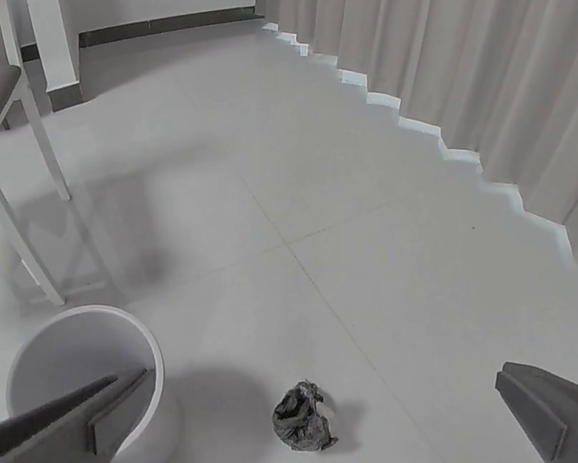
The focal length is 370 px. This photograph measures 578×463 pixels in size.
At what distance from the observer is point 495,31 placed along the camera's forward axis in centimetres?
88.0

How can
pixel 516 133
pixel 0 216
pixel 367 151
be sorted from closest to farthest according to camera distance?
pixel 0 216 < pixel 516 133 < pixel 367 151

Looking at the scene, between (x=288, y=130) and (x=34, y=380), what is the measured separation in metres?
1.066

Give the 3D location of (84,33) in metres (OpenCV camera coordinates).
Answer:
(-1.189, -1.085, 1.790)

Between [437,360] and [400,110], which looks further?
[400,110]

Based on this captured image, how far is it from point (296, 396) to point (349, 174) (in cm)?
75.0

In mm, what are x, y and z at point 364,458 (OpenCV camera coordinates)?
(125, 402, 600)

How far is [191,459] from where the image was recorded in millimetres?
596

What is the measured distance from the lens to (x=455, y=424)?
2.065ft

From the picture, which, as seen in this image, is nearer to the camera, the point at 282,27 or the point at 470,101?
the point at 470,101

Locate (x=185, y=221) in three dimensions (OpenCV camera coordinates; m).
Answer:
(-0.274, -0.025, 0.976)

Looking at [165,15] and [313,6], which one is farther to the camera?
[165,15]

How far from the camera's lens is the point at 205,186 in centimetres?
107.3

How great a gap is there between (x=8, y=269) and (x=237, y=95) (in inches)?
41.03

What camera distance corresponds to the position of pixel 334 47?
5.356ft

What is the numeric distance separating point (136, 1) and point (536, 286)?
2294 millimetres

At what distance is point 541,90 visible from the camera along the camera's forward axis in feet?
2.710

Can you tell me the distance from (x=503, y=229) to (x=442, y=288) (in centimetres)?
31.5

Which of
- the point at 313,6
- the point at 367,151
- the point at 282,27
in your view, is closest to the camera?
the point at 367,151

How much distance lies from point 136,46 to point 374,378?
2.019 metres

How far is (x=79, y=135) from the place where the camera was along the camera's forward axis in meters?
1.252

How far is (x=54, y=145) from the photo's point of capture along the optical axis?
1.206m

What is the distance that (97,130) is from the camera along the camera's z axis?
1.270 m
